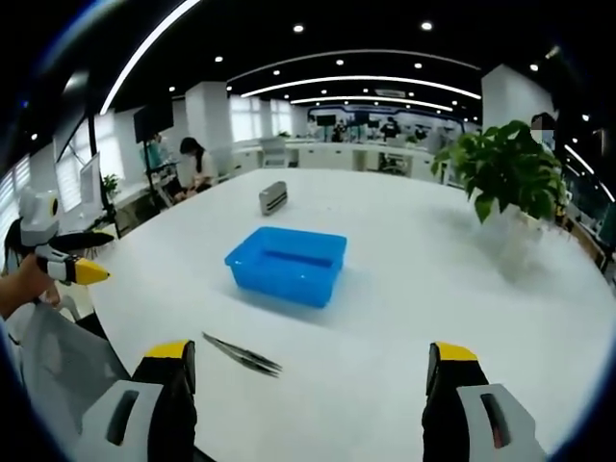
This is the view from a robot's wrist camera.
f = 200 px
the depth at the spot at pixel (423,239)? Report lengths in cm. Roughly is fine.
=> Roughly 42 centimeters from the viewpoint.
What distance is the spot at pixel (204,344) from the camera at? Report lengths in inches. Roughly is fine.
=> About 9 inches.
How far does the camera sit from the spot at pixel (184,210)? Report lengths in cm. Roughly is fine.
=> About 68 centimeters from the camera.
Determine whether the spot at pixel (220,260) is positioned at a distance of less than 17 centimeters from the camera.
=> No.
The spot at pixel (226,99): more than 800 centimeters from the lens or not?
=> No.
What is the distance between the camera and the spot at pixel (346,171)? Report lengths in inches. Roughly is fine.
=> That's 41 inches.
